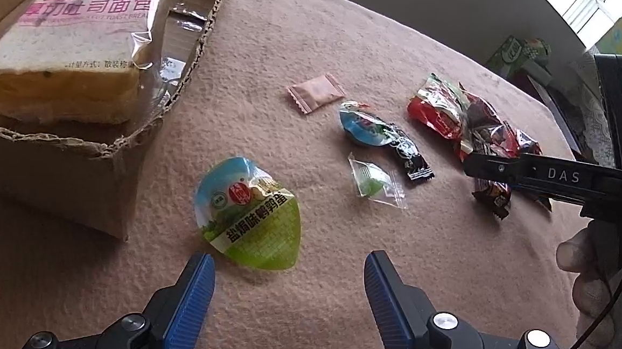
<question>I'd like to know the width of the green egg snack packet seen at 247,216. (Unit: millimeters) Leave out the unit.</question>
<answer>52</answer>
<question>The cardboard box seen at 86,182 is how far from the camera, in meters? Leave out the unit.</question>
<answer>0.08</answer>
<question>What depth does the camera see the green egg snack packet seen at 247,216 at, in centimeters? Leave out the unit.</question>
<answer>13</answer>
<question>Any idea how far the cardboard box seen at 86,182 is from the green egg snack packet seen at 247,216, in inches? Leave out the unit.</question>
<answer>3</answer>
